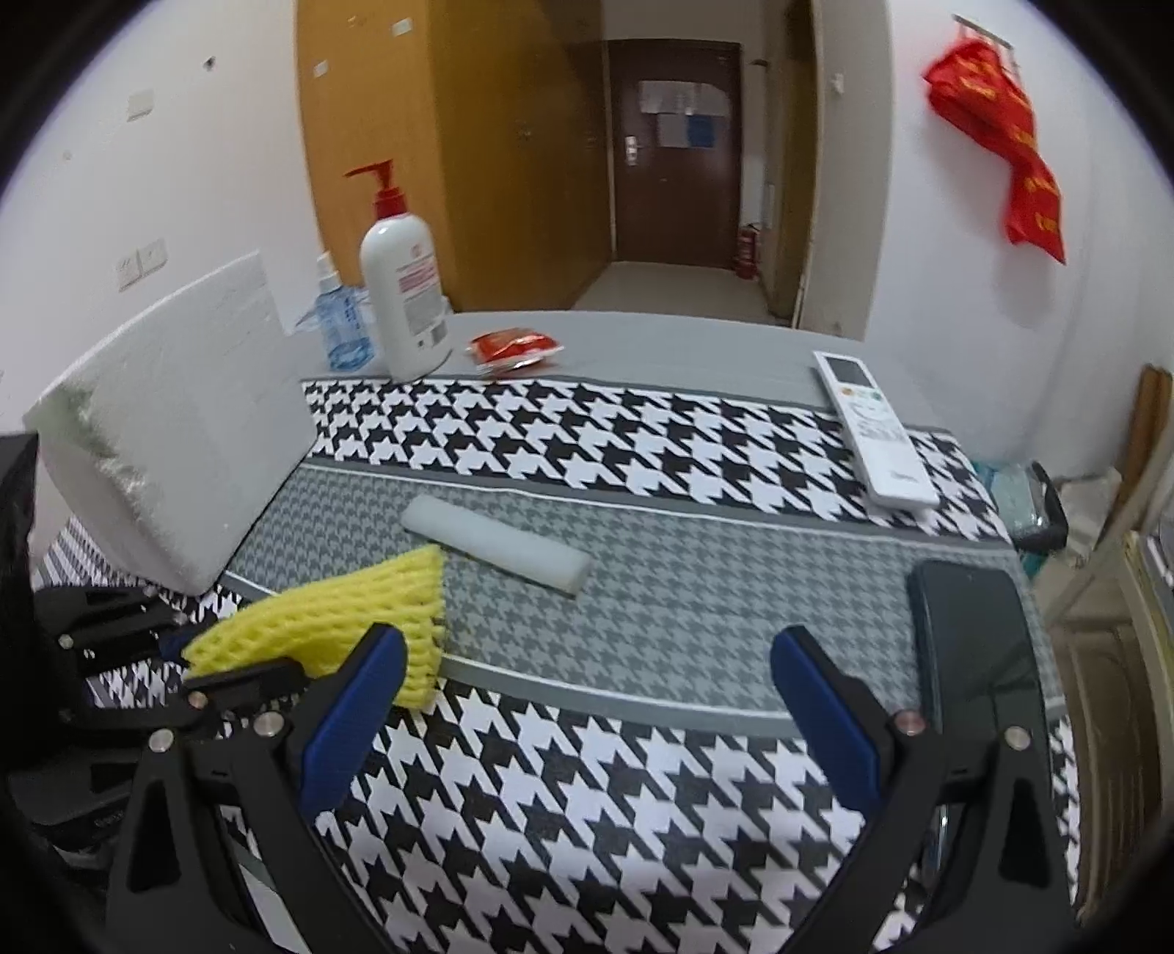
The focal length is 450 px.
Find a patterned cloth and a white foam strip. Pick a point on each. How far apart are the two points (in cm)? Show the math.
Patterned cloth: pixel (587, 792), depth ≈ 13.5 cm
White foam strip: pixel (499, 543), depth ≈ 21.0 cm
Difference across the image ≈ 9.3 cm
Depth difference = 21.0 − 13.5 = 7.5 cm
Distance = √(difference across the image² + depth difference²) = √(9.3² + 7.5²) = 11.9 cm
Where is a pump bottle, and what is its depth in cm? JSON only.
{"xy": [403, 287], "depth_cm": 31.5}
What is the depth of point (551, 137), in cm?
174.1
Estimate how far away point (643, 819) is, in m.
0.126
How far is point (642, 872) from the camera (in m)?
0.111
